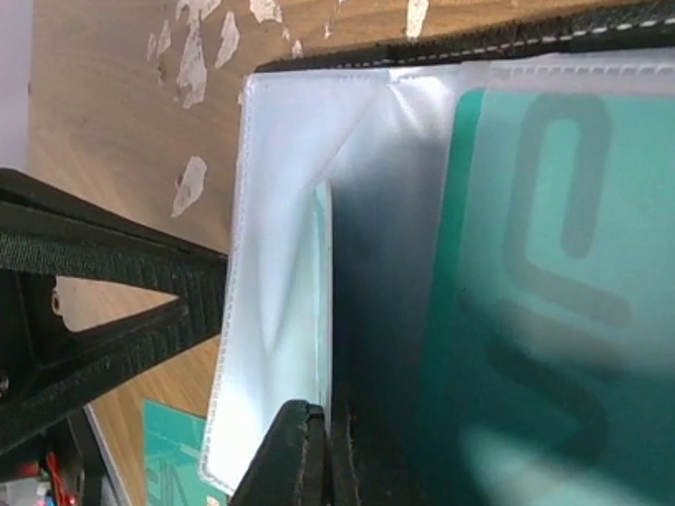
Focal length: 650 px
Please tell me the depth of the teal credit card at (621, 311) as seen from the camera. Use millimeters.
roughly 70 millimetres
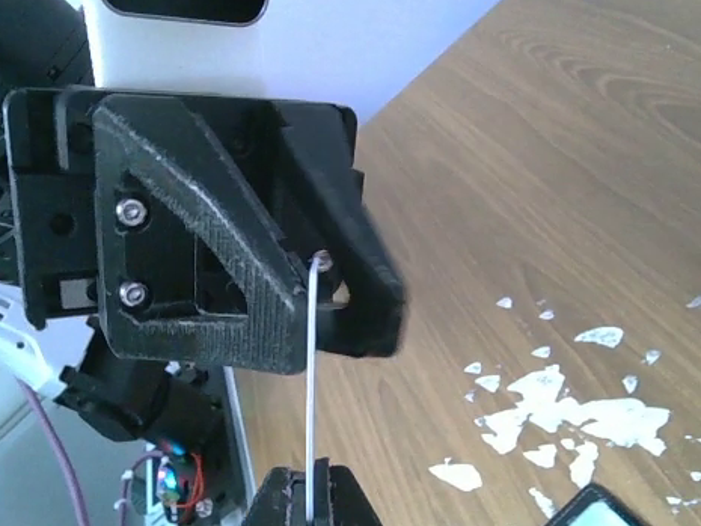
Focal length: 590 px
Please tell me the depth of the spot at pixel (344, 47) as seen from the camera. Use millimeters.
roughly 690 millimetres
